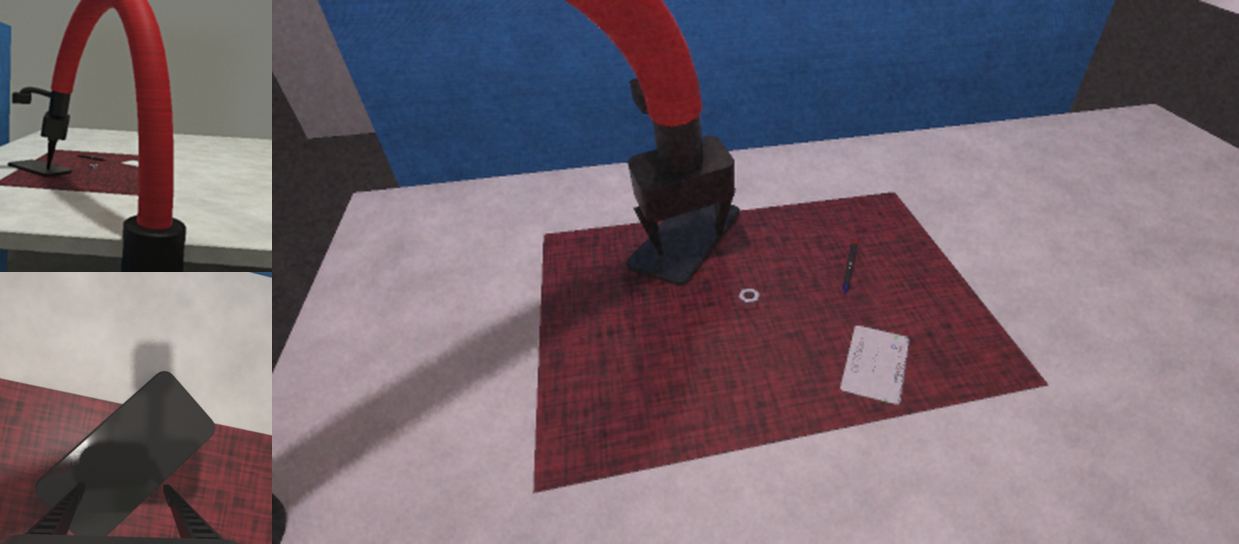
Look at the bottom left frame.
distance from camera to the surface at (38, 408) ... 14.0cm.
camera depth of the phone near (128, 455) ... 14.4cm.
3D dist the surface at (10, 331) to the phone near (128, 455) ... 15.5cm.
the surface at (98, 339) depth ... 15.1cm.
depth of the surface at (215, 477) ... 16.5cm.
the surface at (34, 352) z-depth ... 14.2cm.
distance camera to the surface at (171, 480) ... 15.8cm.
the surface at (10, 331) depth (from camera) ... 13.9cm.
